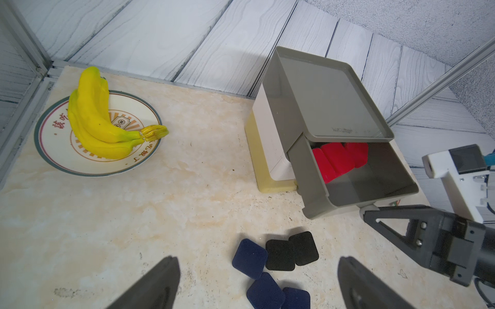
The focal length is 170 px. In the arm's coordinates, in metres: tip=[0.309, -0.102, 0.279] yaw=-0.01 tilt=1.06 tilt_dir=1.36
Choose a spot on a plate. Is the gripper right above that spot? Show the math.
Plate: at (53, 149)
Where the gripper would land: (202, 271)
Offset right in the image ≈ -0.285 m
Offset up in the image ≈ 0.172 m
Image right, in the arm's axes = (cos(yaw), sin(yaw)) = (cos(-0.01), sin(-0.01)) = (1.000, -0.010)
Image up, in the arm's axes = (-sin(yaw), cos(yaw)) = (0.010, 1.000)
Move = offset right * image right + offset up * image up = -0.285 * (1.000, -0.010) + 0.172 * (0.010, 1.000) = (-0.283, 0.175) m
Goal = tip + move = (0.309, -0.102) + (-0.283, 0.175) = (0.026, 0.073) m
Length of the move = sqrt((-0.283)^2 + 0.175^2) = 0.333 m
Lined up (within 0.02 m)? 0.333 >= 0.02, so no
